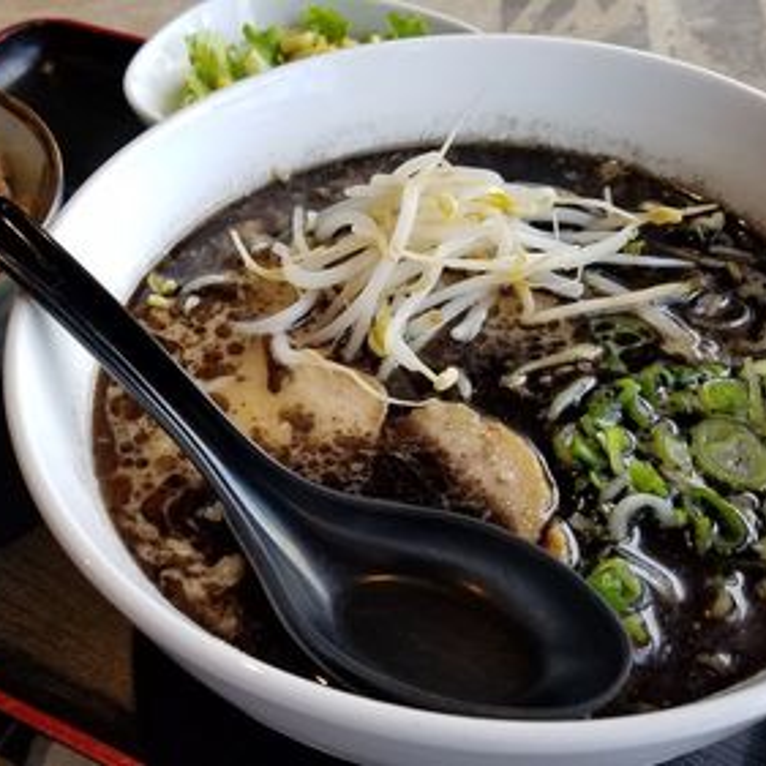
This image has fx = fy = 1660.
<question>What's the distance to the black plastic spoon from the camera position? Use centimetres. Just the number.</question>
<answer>33.7</answer>
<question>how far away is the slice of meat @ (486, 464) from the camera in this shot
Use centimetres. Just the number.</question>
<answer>35.0</answer>
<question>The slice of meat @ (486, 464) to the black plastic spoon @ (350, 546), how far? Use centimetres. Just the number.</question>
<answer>3.6</answer>
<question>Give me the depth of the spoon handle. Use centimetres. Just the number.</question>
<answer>34.6</answer>
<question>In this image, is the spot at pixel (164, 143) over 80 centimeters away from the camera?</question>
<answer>no</answer>
